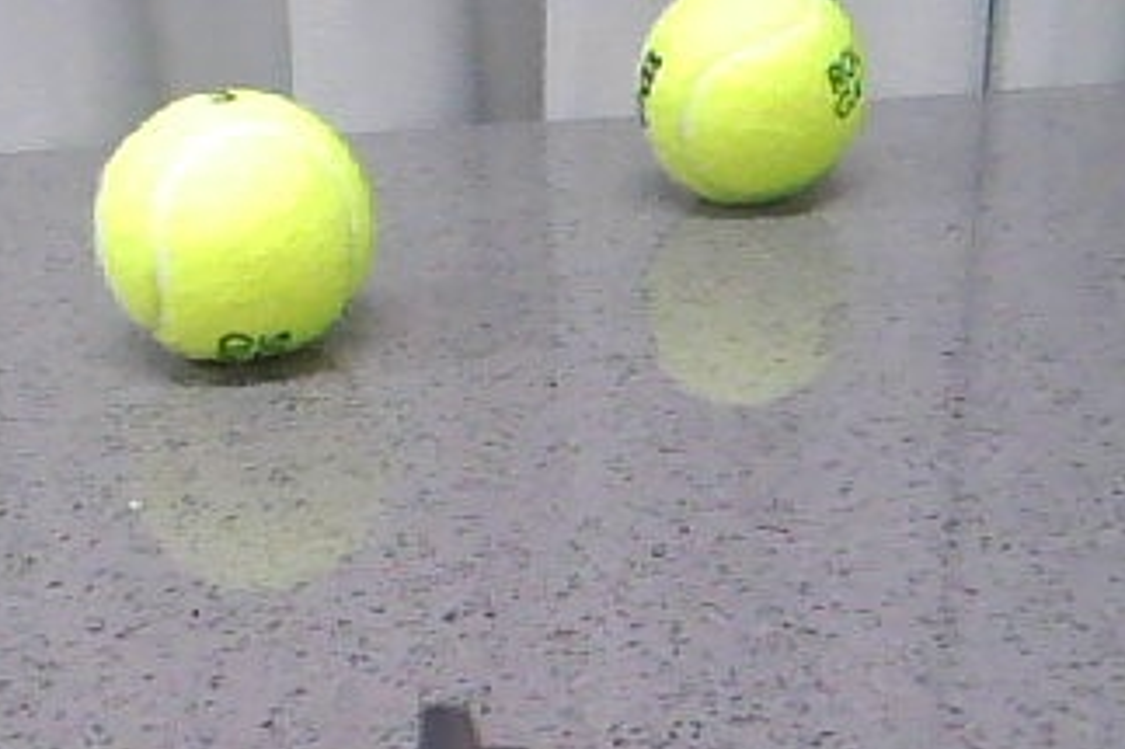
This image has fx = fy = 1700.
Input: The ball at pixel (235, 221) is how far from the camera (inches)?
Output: about 16.4 in
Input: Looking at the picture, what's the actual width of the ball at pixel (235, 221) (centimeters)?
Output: about 7.0 cm
